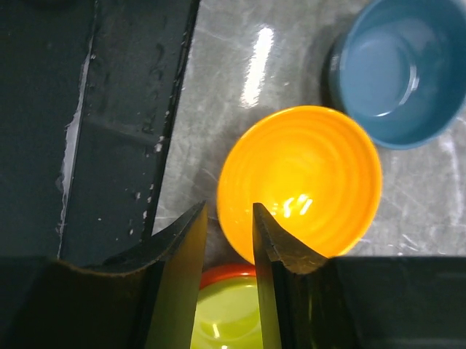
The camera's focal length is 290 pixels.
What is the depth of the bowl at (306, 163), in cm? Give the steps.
Physical size ≈ 12.4 cm
Edges: (217, 189), (381, 176)
Size in the image = sqrt((381 - 217)^2 + (189 - 176)^2) = 165 px
Distance = focal length * physical size / size in the image = 290 * 12.4 / 165 = 21.8 cm
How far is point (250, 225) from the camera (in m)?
0.23
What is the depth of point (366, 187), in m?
0.22
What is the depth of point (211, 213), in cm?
25.0
